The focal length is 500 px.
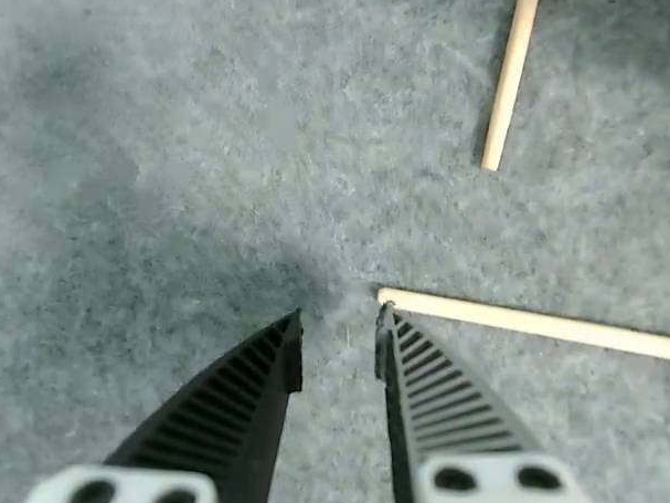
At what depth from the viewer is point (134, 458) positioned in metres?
0.08

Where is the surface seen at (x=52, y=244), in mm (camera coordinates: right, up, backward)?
(-96, 2, -169)

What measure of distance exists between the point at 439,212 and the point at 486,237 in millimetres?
15

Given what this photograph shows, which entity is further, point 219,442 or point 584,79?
point 584,79

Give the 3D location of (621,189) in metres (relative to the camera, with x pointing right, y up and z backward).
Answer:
(0.078, 0.017, -0.138)

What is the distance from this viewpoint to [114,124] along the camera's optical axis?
0.540ft

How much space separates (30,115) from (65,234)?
1.70 inches

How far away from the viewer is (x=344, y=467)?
0.494 feet

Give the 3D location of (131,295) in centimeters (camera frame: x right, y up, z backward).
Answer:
(-6.7, -1.5, -16.4)

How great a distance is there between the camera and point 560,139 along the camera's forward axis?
140mm

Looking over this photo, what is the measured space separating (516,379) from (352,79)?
0.327 feet

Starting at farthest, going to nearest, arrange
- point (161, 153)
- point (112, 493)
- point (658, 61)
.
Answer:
point (161, 153) > point (658, 61) > point (112, 493)

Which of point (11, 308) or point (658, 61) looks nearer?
point (658, 61)

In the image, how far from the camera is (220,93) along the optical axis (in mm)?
158

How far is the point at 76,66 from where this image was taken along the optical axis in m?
0.17

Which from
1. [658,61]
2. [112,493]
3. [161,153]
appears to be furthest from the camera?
[161,153]

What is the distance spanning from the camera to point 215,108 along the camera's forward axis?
0.520 ft

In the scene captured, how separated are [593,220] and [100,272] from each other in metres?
0.15

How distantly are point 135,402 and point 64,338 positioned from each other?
0.109 feet

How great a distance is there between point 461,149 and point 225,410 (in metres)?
0.10

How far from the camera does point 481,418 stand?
89mm

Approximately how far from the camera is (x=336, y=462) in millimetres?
151

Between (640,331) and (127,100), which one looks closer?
(640,331)
